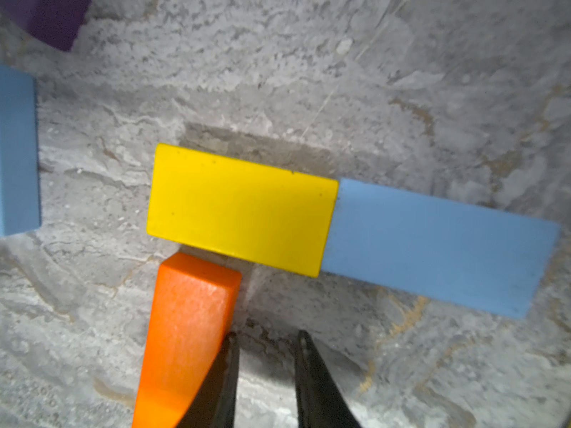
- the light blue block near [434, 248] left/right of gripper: right
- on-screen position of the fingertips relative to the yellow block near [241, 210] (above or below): below
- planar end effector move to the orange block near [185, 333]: 31 mm left and 14 mm up
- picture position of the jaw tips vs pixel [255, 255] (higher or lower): lower
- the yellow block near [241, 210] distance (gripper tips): 55 mm
